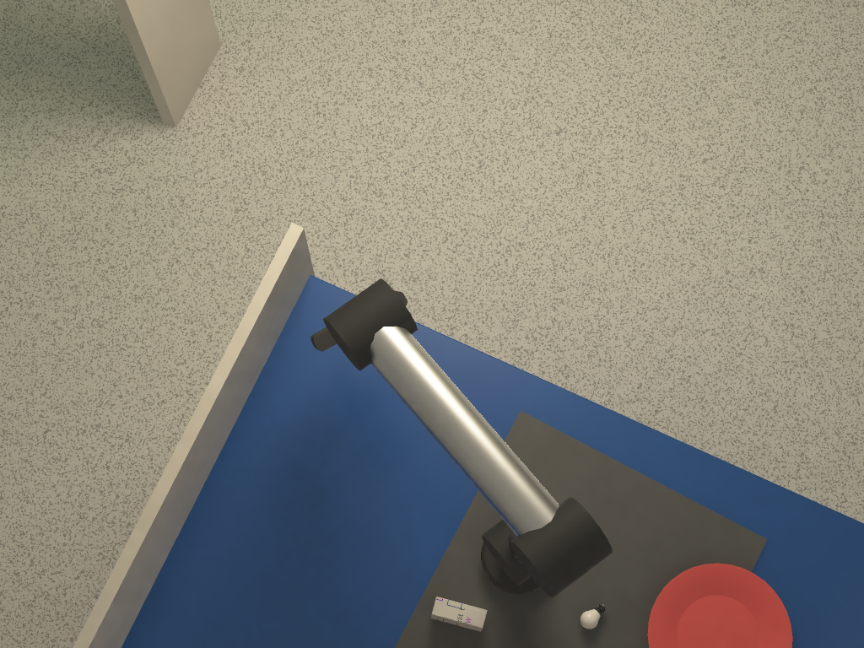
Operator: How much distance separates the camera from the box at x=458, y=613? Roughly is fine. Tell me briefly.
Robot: 2.3 m from the camera.
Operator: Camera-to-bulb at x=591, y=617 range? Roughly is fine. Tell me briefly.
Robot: 2.3 m, roughly.
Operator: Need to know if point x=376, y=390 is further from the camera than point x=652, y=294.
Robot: no
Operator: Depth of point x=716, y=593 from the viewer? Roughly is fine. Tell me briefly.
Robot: Roughly 2.4 m.
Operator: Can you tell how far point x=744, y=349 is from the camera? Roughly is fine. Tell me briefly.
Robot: I'd estimate 3.1 m.
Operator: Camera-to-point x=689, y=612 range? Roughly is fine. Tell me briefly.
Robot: Somewhere near 2.3 m.
